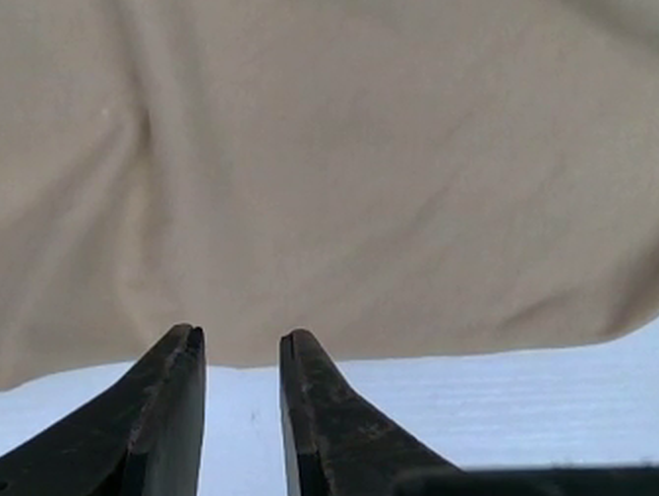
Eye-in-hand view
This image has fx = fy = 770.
Would you say the point at (591, 239) lies more than 40 centimetres from where the camera is? Answer in JSON. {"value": false}
Checking: how far is the point at (276, 274) from my camera right now, in centimeters? Answer in JSON. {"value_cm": 25.9}
How far back from the lens is the point at (321, 203), in centimeters? Answer in JSON. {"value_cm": 25.4}
What's the depth to the point at (36, 60), in centimeters? Answer in JSON. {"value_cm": 22.4}
How far away does the point at (646, 24) sit from the point where this was shot, in centimeters? Answer in JSON. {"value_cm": 24.5}
